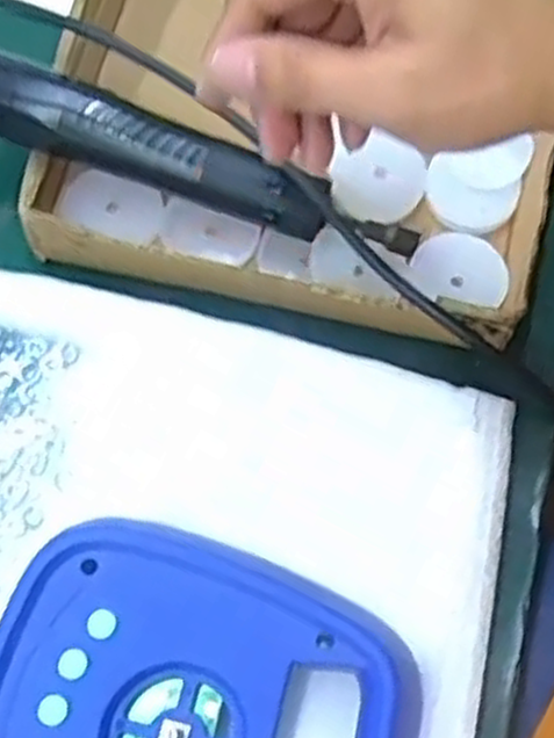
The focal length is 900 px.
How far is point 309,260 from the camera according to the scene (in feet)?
1.588

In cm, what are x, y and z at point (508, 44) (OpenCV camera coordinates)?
(7.9, -11.1, 31.4)

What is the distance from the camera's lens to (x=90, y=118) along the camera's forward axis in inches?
18.19

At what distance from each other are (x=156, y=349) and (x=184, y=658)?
0.145 m

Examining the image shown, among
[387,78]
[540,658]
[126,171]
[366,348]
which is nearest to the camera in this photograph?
[387,78]

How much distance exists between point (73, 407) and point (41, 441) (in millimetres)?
21

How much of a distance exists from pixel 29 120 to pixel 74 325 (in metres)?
0.103

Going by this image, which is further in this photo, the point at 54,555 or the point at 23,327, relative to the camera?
the point at 23,327

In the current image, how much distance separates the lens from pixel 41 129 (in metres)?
0.458

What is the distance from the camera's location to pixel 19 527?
0.411m

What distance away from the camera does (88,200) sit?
1.618 ft

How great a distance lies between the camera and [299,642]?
360mm

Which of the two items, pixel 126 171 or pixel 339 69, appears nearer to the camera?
pixel 339 69

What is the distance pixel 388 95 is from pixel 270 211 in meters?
0.153

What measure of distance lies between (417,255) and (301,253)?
6.2 centimetres

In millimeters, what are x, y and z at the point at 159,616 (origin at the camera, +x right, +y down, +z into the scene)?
(-47, 100, 363)

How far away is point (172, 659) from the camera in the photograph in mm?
357

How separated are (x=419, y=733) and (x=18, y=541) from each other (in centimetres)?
19.5

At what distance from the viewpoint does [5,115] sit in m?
0.452

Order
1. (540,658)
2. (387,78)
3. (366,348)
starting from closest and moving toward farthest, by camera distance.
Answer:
(387,78) < (366,348) < (540,658)

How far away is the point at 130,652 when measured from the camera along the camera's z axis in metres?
0.358

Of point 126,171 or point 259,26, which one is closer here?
point 259,26

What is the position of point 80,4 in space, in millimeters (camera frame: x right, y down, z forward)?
(-103, -193, 509)
